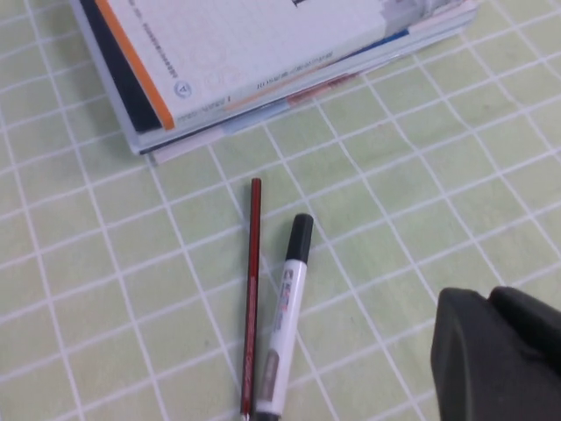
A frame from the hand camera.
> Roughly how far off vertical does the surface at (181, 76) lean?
86 degrees
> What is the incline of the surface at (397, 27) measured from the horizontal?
86 degrees
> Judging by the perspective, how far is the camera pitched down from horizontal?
63 degrees
